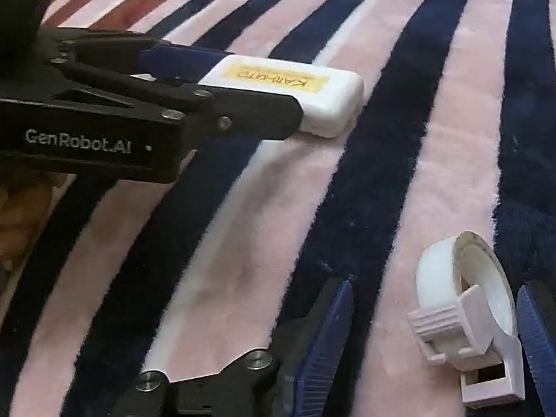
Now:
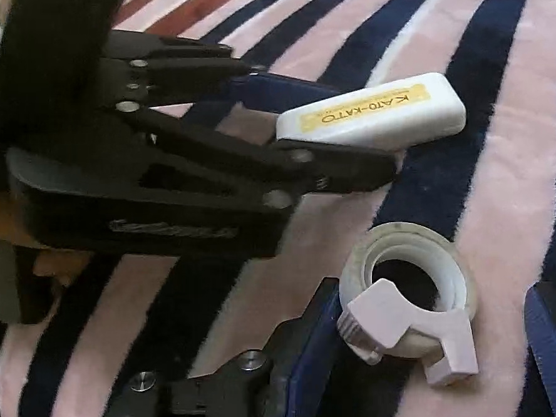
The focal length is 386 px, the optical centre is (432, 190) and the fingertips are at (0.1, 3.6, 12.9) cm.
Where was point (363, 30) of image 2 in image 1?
[290, 41]
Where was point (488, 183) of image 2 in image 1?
[419, 218]
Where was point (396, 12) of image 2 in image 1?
[327, 19]
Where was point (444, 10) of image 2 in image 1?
[377, 17]
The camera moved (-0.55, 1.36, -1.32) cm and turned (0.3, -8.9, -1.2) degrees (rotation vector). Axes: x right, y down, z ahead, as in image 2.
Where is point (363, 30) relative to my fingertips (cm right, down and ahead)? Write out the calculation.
In image 1: (290, 41)
Lens distortion: too large to triangulate
Depth by eye ≈ 23.9 cm
Right of the camera ≈ -4.6 cm
Down from the camera ≈ -10.6 cm
Offset = (right, down, depth) - fingertips = (-4.6, -10.6, 23.9) - (0.1, 3.6, 12.9) = (-4.7, -14.2, 11.0) cm
Between the fingers? no
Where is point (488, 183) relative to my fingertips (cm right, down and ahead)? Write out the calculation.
In image 1: (419, 218)
Lens distortion: small
Corrected for the turn = (419, 218) rotated by (-0.3, 8.9, 1.2) degrees = (479, 221)
Parallax in y = 221 - 183 = 38 px
Pixels from centre = 221 - 190 = 31 px
Depth = (focal length × move down - pixels from centre × move ahead) / parallax = (386 × 1.36 - 31 × (-1.32)) / 38 = (524.96 - (-40.92)) / 38 = 565.88 / 38 = 14.9 cm
Right of the camera = (x - centre x) × depth / focal length = (488 - 432) × 14.9 / 386 = 2.2 cm
Down from the camera = (y - centre y) × depth / focal length = (183 - 190) × 14.9 / 386 = -0.3 cm
Offset = (right, down, depth) - fingertips = (2.2, -0.3, 14.9) - (0.1, 3.6, 12.9) = (2.1, -3.9, 2.0) cm
Between the fingers? no
